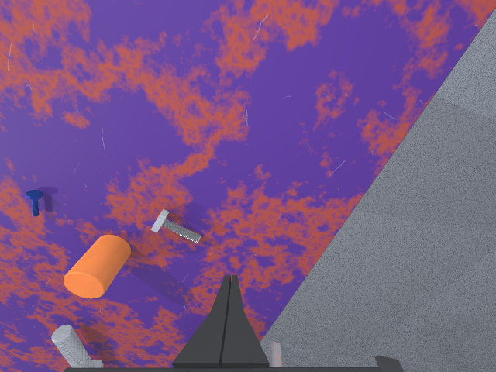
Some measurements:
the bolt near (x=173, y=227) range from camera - 0.183 meters
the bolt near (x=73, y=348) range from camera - 0.272 meters
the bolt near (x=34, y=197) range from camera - 0.177 meters
